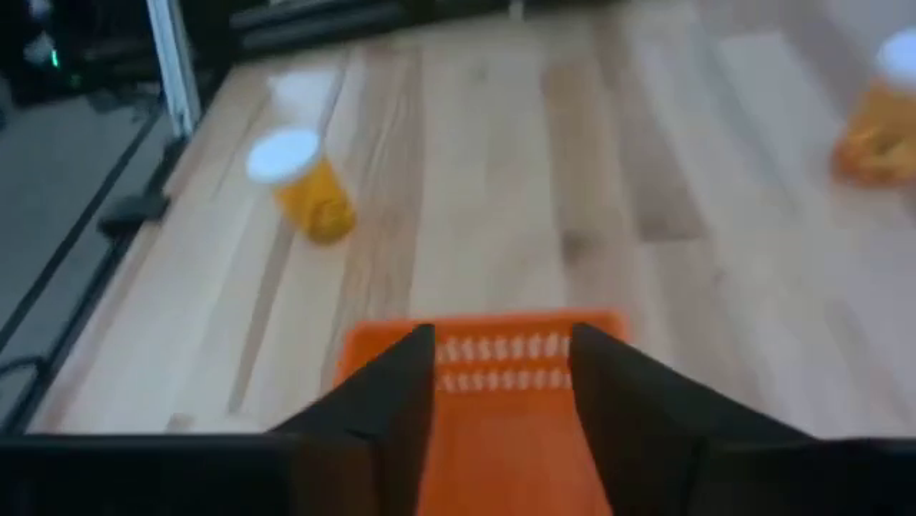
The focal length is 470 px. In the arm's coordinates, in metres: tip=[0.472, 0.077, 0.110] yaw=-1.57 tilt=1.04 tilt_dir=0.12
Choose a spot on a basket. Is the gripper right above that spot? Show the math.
Basket: at (510, 466)
Where the gripper would land: (539, 469)
Error right in the image ~ -0.012 m
Error up in the image ~ 0.002 m
Image right, in the arm's axes = (cos(yaw), sin(yaw)) = (cos(-1.57), sin(-1.57)) = (0.001, -1.000)
Image up, in the arm's axes = (-sin(yaw), cos(yaw)) = (1.000, 0.001)
Move = error right * image right + error up * image up = -0.012 * (0.001, -1.000) + 0.002 * (1.000, 0.001) = (0.002, 0.012) m
New position = tip + move = (0.472, 0.077) + (0.002, 0.012) = (0.474, 0.089) m
Distance to move = sqrt(0.002**2 + 0.012**2) = 0.012 m
Lined up (within 0.02 m)? 0.012 < 0.02, so yes
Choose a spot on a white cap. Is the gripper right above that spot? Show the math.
White cap: at (284, 155)
Where the gripper would land: (539, 469)
Error right in the image ~ -0.125 m
Error up in the image ~ 0.159 m
Image right, in the arm's axes = (cos(yaw), sin(yaw)) = (cos(-1.57), sin(-1.57)) = (0.001, -1.000)
Image up, in the arm's axes = (-sin(yaw), cos(yaw)) = (1.000, 0.001)
Move = error right * image right + error up * image up = -0.125 * (0.001, -1.000) + 0.159 * (1.000, 0.001) = (0.159, 0.125) m
New position = tip + move = (0.472, 0.077) + (0.159, 0.125) = (0.631, 0.202) m
Distance to move = sqrt(0.159**2 + 0.125**2) = 0.202 m
Lined up (within 0.02 m)? 0.202 >= 0.02, so no
